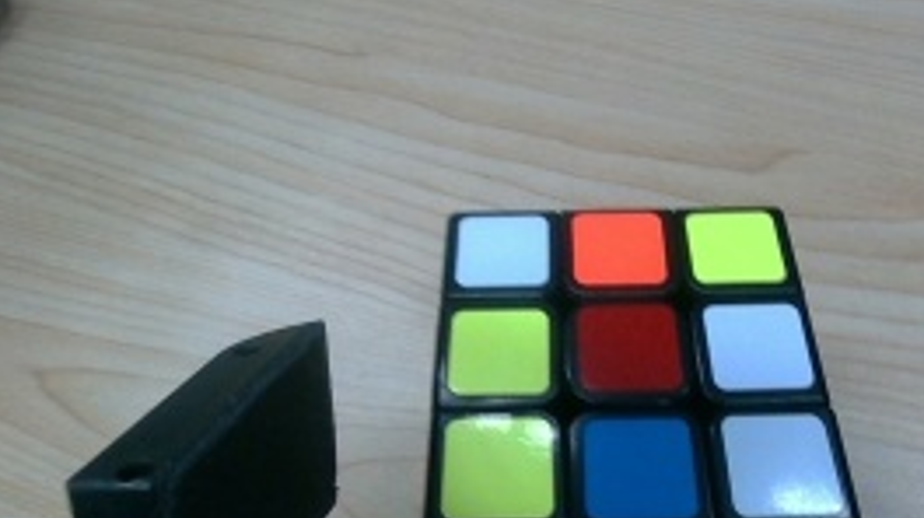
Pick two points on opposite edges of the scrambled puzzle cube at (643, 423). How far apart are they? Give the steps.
True size ≈ 5.3 cm
Endpoints: (433, 428), (832, 420)
Size in pixels = √((832 - 433)² + (428 - 420)²) = 399 px
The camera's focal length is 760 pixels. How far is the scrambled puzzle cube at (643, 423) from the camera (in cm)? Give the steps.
Depth = focal length · true size / size in pixels = 760 · 5.3 / 399 = 10.1 cm
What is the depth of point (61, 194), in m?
0.206
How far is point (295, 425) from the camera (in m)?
0.080
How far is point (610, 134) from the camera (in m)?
0.217
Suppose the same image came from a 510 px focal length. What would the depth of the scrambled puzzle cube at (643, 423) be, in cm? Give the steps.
Depth = focal length · true size / size in pixels = 510 · 5.3 / 399 = 6.8 cm
